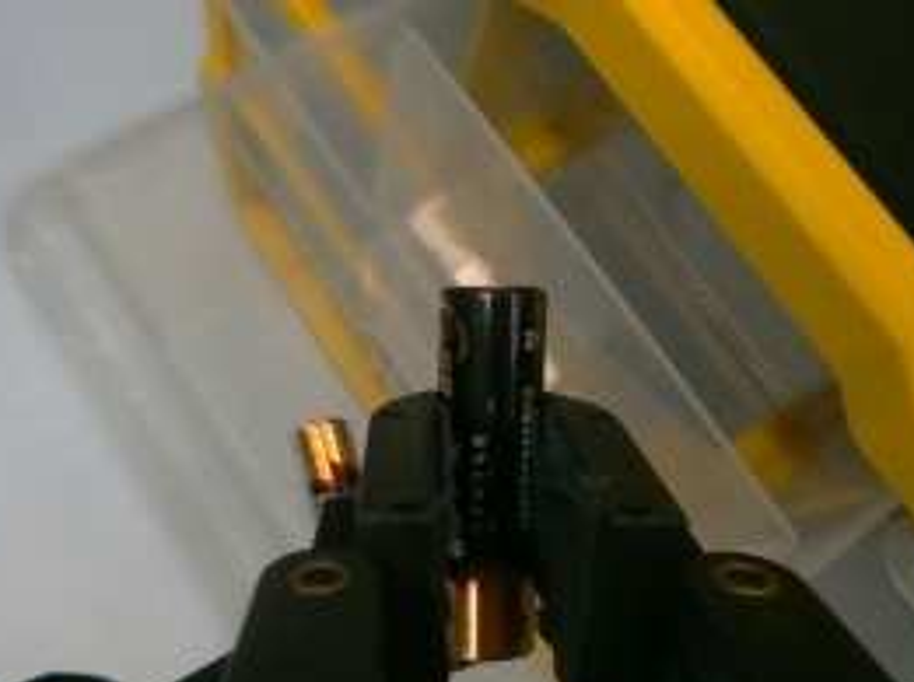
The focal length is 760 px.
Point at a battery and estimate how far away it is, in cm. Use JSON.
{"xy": [492, 320], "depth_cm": 9.7}
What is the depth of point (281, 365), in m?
0.421
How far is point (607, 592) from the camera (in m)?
0.077
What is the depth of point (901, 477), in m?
0.116
